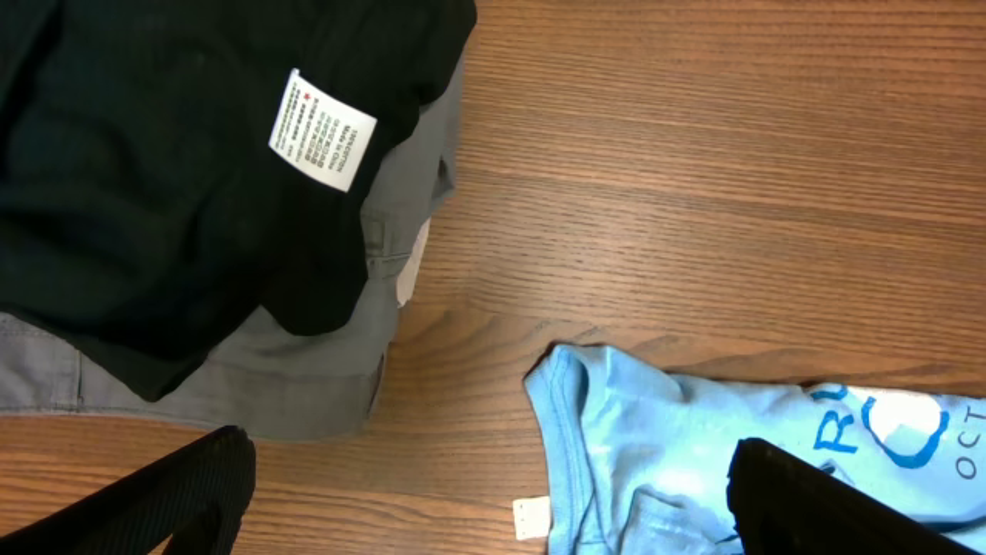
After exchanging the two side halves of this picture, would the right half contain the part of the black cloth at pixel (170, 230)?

yes

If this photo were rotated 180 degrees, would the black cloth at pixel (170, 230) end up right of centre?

yes

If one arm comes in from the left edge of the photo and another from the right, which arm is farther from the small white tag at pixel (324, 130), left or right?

right

